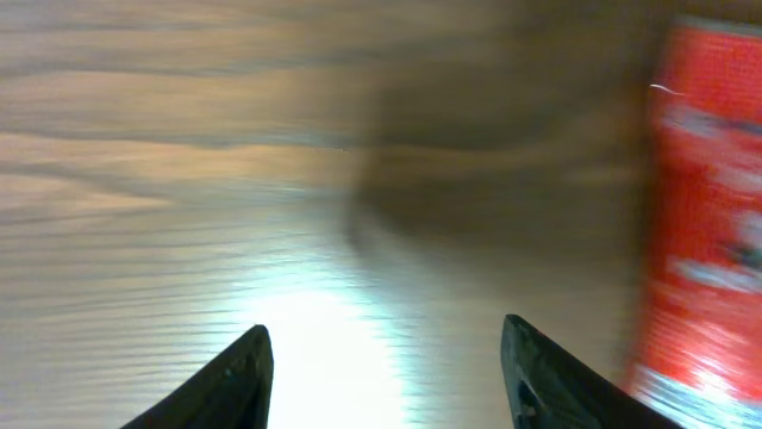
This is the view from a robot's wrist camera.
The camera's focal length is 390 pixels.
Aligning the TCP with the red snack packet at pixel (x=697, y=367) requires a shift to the right.
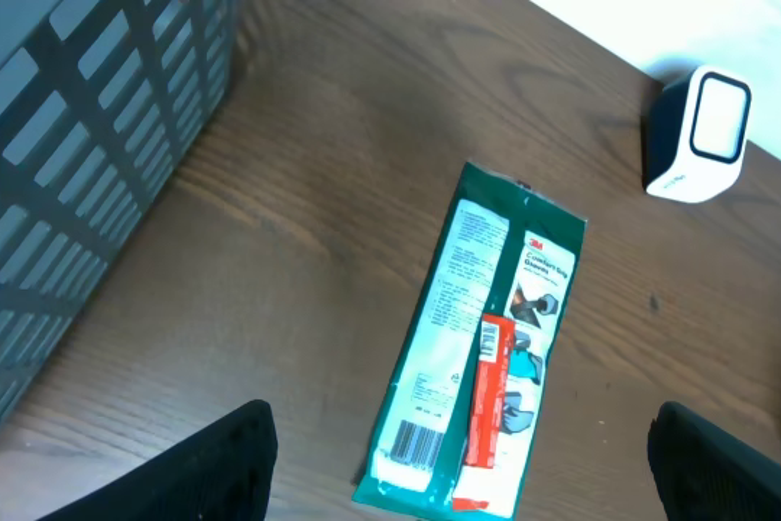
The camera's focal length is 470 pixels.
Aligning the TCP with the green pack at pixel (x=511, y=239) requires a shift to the right.
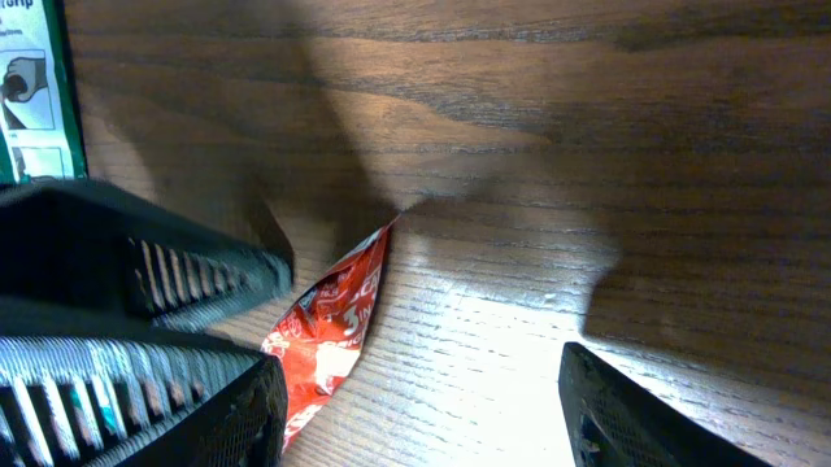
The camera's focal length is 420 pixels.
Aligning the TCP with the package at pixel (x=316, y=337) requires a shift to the left.
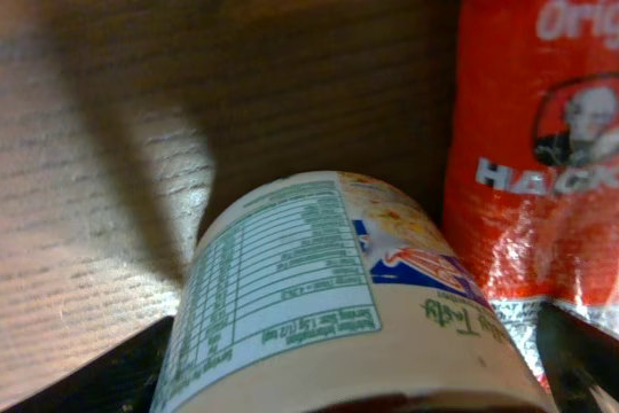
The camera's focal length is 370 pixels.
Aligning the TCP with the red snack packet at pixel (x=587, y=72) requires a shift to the right.
